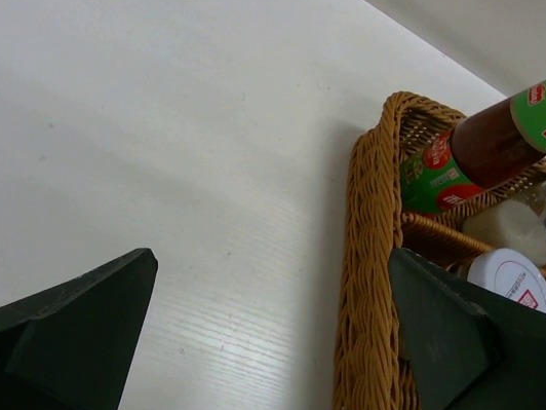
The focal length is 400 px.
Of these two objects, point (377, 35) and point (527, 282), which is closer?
point (527, 282)

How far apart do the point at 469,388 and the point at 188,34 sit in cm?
33.3

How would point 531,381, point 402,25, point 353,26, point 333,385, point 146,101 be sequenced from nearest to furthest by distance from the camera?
1. point 531,381
2. point 333,385
3. point 146,101
4. point 353,26
5. point 402,25

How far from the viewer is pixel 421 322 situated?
0.371 feet

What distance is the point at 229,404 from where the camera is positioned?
0.232 meters

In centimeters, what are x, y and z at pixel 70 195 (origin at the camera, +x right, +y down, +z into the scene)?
(-12.3, -0.6, 24.4)

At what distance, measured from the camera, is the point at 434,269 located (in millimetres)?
114

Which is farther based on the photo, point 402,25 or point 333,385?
point 402,25

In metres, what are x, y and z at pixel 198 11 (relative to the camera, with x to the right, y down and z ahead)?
(-0.065, -0.169, 0.354)

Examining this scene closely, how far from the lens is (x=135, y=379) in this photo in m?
0.218

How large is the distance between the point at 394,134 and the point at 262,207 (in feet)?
0.375

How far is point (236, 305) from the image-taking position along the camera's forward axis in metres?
0.258

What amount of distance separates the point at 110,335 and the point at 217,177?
0.187 metres

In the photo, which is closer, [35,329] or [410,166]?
[35,329]

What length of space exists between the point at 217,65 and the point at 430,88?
26.1 cm

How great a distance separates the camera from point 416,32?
508 millimetres

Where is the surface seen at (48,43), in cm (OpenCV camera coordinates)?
(-15.5, -11.2, 28.1)

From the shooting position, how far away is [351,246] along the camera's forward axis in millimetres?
300

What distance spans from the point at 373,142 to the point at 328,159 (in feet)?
0.135

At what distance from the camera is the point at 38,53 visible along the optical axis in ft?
0.900

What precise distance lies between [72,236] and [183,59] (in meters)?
0.169

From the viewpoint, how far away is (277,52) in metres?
0.374

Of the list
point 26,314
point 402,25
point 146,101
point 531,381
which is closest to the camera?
point 531,381
